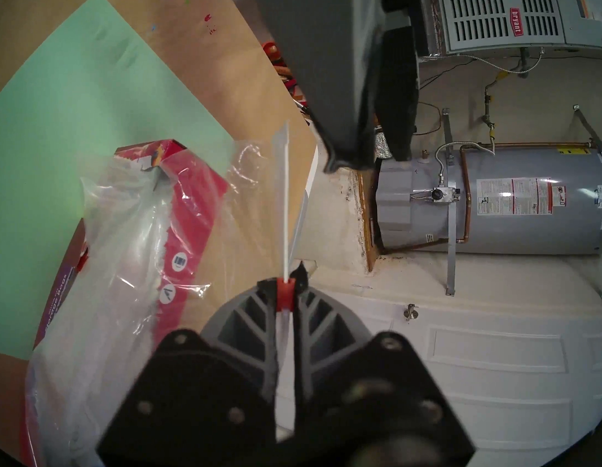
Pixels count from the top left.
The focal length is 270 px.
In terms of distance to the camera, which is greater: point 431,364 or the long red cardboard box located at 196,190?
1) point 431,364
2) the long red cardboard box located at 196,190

1

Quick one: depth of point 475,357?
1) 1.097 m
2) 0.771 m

1

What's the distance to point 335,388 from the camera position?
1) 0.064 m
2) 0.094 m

1

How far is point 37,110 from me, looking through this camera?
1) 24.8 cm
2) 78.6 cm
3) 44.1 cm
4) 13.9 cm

4

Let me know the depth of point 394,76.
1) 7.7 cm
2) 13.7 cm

2

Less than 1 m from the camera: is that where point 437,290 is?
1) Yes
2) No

2

